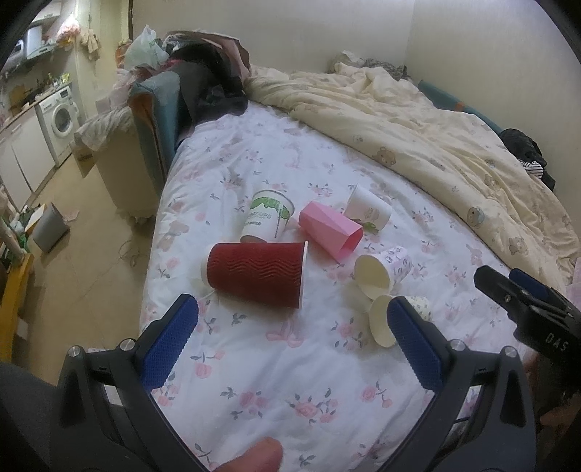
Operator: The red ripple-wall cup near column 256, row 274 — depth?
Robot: 247 mm
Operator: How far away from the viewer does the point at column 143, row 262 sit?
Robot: 825 mm
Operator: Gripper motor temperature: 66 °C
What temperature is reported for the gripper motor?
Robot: The gripper motor is at 66 °C.
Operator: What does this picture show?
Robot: Several cups in different colours lie on a cloth-covered table in a home, with black gripper parts reaching in from the edges.
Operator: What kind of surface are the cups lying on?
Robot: They are on a table covered with a white patterned cloth.
